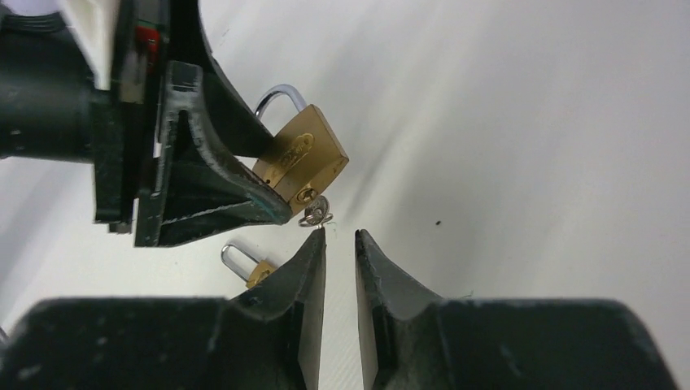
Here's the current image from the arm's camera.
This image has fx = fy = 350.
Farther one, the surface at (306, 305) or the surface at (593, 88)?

the surface at (593, 88)

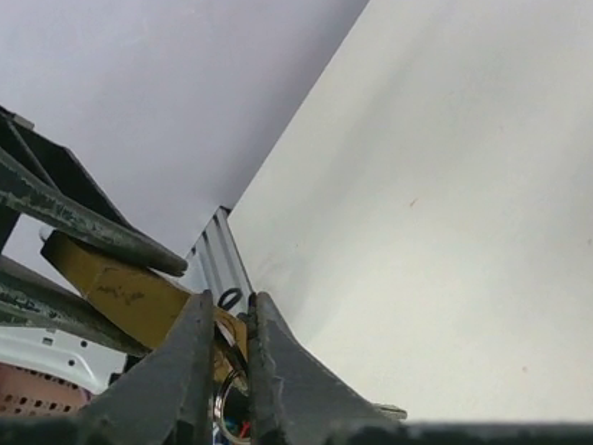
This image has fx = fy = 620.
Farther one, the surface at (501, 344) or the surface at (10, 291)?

the surface at (501, 344)

